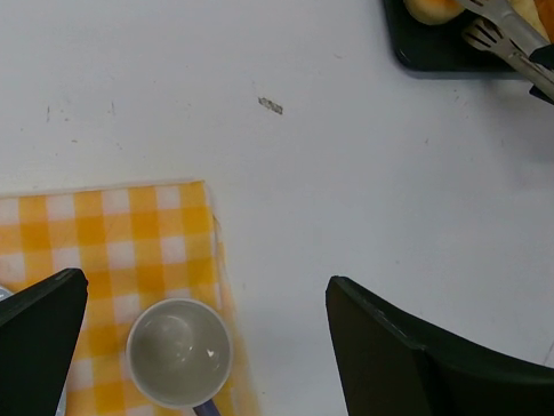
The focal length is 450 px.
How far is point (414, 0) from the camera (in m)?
0.556
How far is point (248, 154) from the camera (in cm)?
48.8
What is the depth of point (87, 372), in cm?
40.5
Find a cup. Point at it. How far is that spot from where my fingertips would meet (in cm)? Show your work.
Where the fingertips would meet: at (203, 282), depth ≈ 14.9 cm
Cup: at (179, 341), depth ≈ 39.5 cm
Ahead = object depth - fingertip depth = 39.5 - 14.9 = 24.6 cm
Right of the fingertips ≈ -3.1 cm
Down from the fingertips ≈ 8.0 cm
Distance = sqrt(ahead^2 + right^2 + down^2) = sqrt(24.6^2 + (-3.1)^2 + 8.0^2) = 26.1 cm
